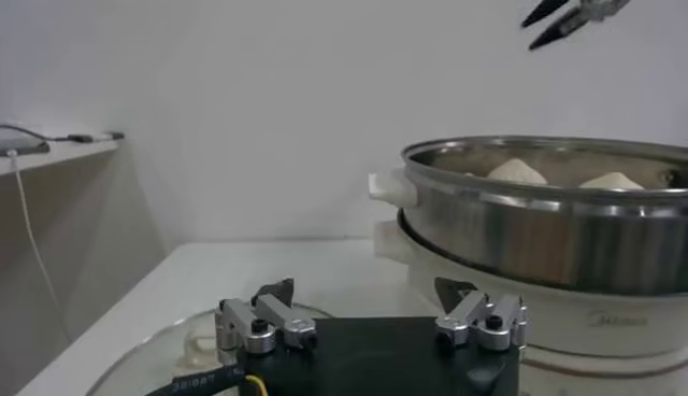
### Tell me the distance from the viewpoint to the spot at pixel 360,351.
Looks like 15 centimetres.

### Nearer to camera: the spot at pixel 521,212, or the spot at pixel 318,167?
Pretty sure it's the spot at pixel 521,212.

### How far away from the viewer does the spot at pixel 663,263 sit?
The camera is 23 centimetres from the spot at pixel 663,263.

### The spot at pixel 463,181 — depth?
Close to 27 centimetres.

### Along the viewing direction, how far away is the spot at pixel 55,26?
Maybe 60 centimetres.

